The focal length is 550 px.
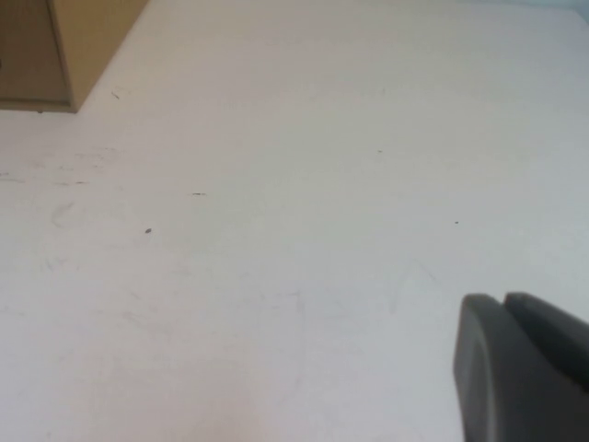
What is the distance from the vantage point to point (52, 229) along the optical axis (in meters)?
0.34

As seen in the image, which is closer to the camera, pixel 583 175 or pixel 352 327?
pixel 352 327

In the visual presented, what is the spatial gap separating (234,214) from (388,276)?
107 mm

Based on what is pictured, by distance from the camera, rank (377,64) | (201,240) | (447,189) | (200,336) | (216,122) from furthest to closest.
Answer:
(377,64), (216,122), (447,189), (201,240), (200,336)

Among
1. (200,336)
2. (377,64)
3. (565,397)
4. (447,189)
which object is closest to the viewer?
(565,397)

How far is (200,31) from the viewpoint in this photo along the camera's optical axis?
0.59 metres

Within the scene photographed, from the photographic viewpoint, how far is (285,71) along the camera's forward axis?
528 millimetres

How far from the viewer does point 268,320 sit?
11.43 inches

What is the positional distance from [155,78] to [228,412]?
346 mm

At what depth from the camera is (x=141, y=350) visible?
10.74 inches

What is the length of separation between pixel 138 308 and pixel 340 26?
44.5 cm

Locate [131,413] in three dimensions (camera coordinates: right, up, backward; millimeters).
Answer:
(-69, -82, -247)

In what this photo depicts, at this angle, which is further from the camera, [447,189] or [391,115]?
[391,115]

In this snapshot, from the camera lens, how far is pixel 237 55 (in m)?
0.55

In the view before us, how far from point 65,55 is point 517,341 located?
41.1 cm

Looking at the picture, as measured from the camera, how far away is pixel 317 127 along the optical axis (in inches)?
17.65

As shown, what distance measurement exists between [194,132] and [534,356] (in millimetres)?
377

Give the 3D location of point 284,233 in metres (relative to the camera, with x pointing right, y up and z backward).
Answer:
(-0.001, -0.004, -0.345)

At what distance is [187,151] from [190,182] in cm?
4.1

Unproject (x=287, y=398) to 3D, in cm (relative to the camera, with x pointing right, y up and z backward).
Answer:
(0.0, -7.9, -25.6)

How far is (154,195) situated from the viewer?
36.9 cm

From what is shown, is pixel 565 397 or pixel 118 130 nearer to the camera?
pixel 565 397

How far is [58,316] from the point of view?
0.29 meters
